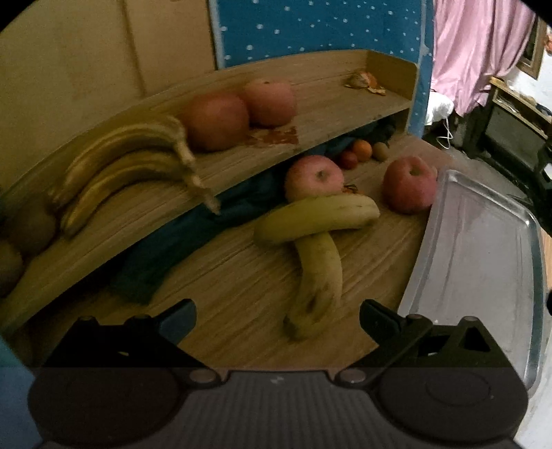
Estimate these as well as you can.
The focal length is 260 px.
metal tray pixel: (483, 248)
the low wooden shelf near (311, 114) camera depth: 31.0 centimeters.
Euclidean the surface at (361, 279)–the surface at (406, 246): 7.2 centimeters.
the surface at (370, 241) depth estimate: 26.4 centimeters.
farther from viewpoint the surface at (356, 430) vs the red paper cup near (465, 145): Not in view.
